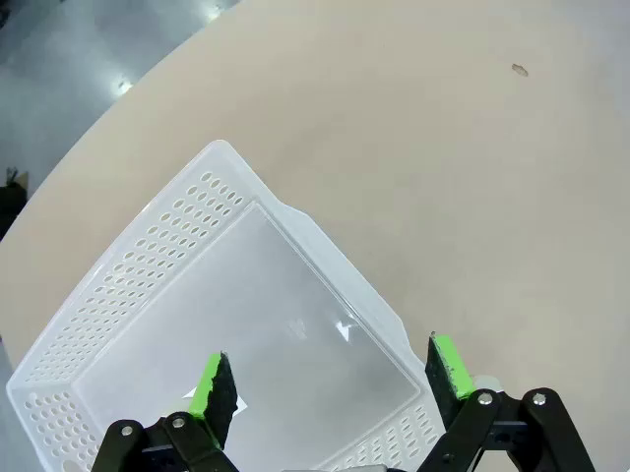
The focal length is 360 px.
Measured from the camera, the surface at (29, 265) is 28.9cm away.
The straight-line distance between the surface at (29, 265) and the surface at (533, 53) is 52.9cm.
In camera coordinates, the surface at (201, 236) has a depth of 24.6cm.
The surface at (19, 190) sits 133.1cm from the camera.
